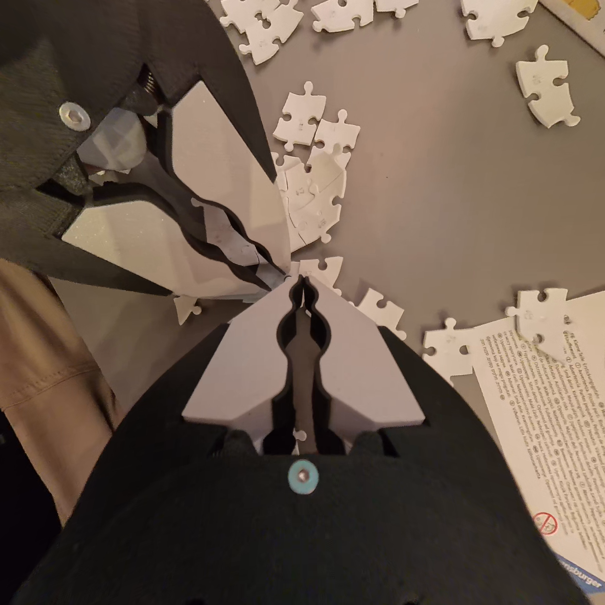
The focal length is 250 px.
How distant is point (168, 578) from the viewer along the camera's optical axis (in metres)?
0.038

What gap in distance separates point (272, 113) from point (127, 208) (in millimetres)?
124

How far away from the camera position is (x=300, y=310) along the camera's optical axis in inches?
6.17

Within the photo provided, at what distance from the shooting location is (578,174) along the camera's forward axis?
0.140 metres

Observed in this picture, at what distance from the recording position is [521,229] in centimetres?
14.3

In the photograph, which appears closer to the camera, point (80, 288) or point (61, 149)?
point (61, 149)

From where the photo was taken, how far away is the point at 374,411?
6.6 cm

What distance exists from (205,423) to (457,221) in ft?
0.531

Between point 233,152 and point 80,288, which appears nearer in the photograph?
point 233,152

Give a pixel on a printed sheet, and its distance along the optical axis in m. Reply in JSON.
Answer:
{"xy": [540, 409], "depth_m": 0.140}

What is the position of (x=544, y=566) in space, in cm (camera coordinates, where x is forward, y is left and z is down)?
(4.3, -4.1, 4.4)

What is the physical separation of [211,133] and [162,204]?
0.096ft

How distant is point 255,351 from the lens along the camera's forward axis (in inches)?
3.29

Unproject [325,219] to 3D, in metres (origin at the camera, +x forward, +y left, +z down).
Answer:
(0.155, -0.014, -0.051)

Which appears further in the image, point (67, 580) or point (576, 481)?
point (576, 481)

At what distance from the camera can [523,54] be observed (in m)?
0.144

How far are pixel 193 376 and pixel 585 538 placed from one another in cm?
21.9

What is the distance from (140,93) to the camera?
0.232 feet
